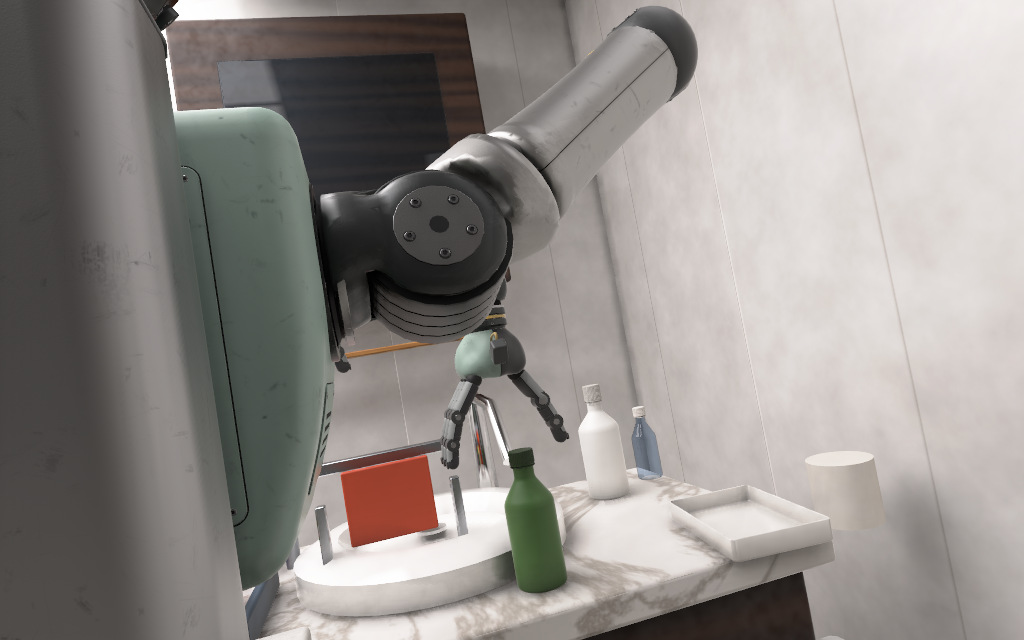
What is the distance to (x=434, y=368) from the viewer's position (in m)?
2.006

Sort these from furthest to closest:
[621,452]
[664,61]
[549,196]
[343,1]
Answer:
1. [343,1]
2. [621,452]
3. [664,61]
4. [549,196]

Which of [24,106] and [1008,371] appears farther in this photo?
[1008,371]

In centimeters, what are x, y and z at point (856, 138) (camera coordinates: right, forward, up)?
(63.1, 110.3, 33.2)

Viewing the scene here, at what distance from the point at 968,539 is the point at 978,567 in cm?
4.5

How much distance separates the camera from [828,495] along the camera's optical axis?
1043 millimetres

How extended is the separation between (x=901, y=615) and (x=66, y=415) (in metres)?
1.434

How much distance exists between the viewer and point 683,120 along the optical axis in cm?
162.3

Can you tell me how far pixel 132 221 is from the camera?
8.89 inches

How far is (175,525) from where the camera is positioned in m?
0.220

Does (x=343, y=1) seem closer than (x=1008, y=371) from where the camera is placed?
No

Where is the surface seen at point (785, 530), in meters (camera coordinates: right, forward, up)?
(0.350, 0.771, -0.270)

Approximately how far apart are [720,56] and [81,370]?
152.9cm

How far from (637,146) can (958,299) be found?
1.101m

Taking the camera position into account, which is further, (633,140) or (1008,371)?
(633,140)

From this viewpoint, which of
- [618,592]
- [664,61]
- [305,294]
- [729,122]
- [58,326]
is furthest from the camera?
[729,122]

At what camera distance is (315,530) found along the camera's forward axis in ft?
6.142

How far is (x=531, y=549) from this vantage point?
30.51 inches

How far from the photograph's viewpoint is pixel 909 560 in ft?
3.721

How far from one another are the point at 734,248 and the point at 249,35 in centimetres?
146.5

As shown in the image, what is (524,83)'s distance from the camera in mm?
2177

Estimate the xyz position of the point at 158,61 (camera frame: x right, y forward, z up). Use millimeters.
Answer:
(-161, 274, 117)

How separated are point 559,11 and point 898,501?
1932 millimetres
